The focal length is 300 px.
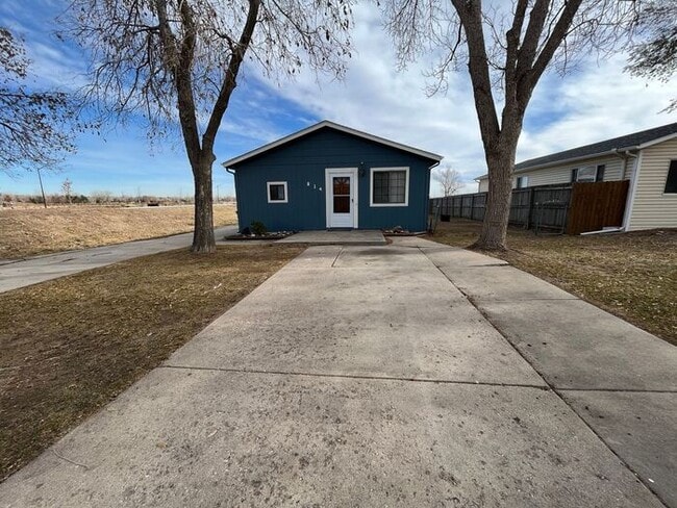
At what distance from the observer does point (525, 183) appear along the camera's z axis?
1920cm

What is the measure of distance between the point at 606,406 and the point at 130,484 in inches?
107

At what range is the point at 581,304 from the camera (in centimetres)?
368

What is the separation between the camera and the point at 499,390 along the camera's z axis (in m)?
2.06

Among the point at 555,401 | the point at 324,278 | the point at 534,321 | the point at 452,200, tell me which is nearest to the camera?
the point at 555,401

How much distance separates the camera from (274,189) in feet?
38.9

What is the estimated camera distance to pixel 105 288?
4.94 metres

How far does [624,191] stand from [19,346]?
16.0m

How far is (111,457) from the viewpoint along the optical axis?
1576 millimetres

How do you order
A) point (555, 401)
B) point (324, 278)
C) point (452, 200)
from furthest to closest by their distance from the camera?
1. point (452, 200)
2. point (324, 278)
3. point (555, 401)

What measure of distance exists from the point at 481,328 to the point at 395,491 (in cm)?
212

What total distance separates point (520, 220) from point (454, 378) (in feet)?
48.1

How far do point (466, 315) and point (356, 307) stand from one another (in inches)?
50.0

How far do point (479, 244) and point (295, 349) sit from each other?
252 inches

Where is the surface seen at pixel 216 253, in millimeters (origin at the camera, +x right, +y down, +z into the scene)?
(-3282, -14, 7973)

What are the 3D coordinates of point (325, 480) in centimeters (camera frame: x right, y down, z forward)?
(-6, 107, 141)

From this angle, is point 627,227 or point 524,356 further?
point 627,227

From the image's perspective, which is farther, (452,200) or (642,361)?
(452,200)

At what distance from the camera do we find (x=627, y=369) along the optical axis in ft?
7.49

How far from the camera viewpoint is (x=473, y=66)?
7.09 metres

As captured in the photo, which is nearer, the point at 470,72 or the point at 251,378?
the point at 251,378

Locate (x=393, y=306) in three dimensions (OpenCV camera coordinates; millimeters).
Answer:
(686, 660, 3730)

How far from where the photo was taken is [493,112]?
23.2 feet
